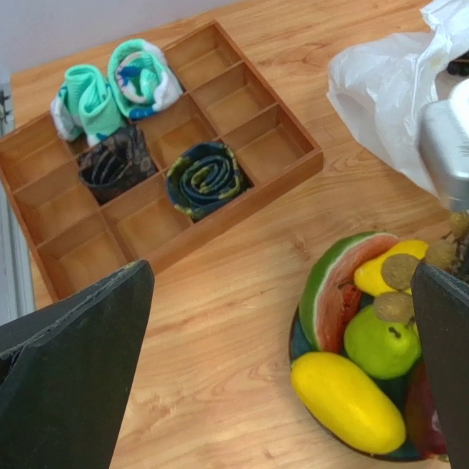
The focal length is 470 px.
How far must the end effector move forward until its tips are level with the plastic bag at x=390, y=85 (millimeters)? Answer in JSON.

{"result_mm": 288}

Operator check: the plastic bag at x=390, y=85 left or right of TCP? Answer in JSON.

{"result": "right"}

